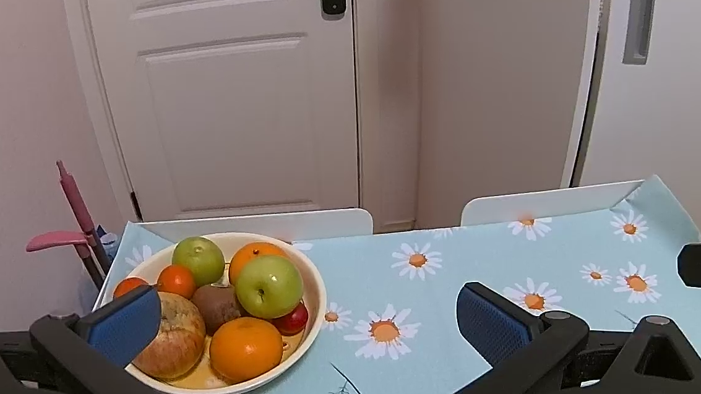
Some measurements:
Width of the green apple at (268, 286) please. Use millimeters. approx. 54 mm
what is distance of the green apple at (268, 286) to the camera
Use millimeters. approx. 356 mm
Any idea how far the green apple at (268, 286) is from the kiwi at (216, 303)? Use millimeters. approx. 54 mm
